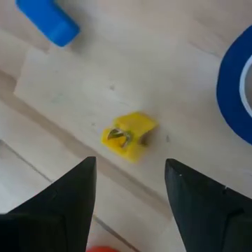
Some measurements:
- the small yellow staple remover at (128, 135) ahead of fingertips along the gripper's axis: 0.5 in
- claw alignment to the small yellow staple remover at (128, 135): Left 0.0 in, up 0.5 in
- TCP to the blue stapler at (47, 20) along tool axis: 2.1 in
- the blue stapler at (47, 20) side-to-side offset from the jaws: Left 1.9 in
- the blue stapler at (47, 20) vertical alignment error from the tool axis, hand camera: Up 2.8 in
